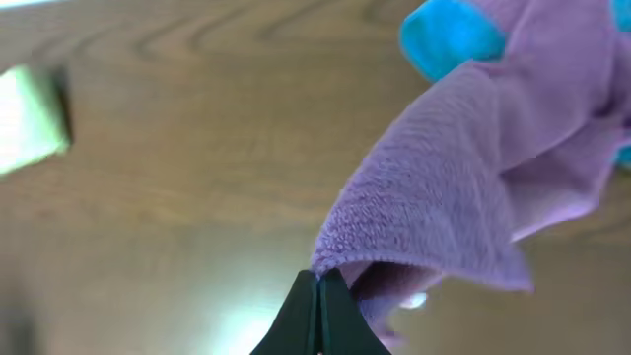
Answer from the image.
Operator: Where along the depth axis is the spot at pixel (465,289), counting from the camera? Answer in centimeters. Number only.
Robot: 31.7
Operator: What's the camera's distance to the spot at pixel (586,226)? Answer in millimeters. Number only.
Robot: 300
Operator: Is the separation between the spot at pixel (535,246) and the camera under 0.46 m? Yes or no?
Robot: Yes
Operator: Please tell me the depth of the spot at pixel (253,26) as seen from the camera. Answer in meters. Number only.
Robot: 0.425
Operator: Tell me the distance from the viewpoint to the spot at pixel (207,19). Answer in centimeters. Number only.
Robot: 44.6
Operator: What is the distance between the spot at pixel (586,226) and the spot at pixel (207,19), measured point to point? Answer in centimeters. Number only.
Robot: 50.8
